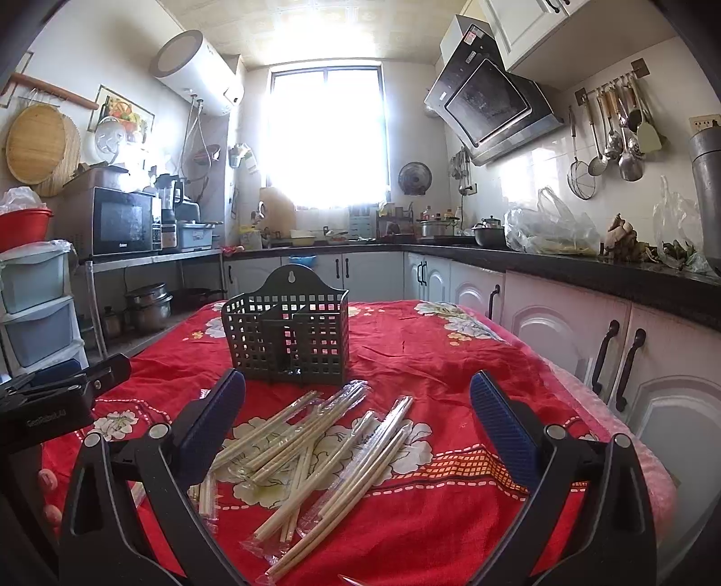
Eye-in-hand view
### In the actual world, the spot at (392, 142) is how far from the spot at (445, 435)? Answer in inches. Digits only.
98.0

### In terms of depth, which comes first from the camera: the spot at (445, 435) or the spot at (392, 142)?
spot at (445, 435)

### Quick check: how far is the spot at (248, 189) from the spot at (163, 421)? Answer in inches. Digits only.
92.5

### what depth is the spot at (163, 421) at
Answer in inches. Digits only.
9.8

### Range to the spot at (248, 189)? Answer in inches. Digits only.
86.2

